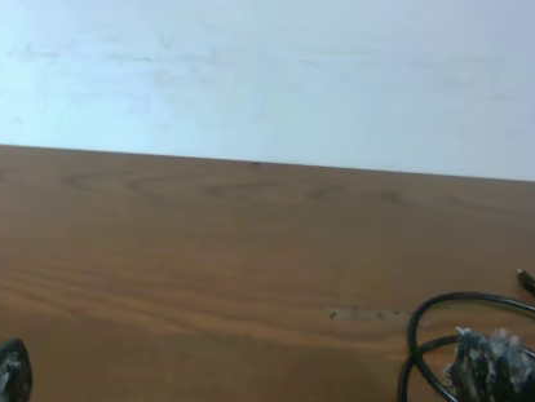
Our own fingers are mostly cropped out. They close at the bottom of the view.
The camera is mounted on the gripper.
Query: How far left or right of the fingertips is the plug at (522,274)?
Result: right: 0.262 m
Query: Compute the distance along the gripper's forward axis from the finger tips to the plug at (522,274).
Result: 0.257 m
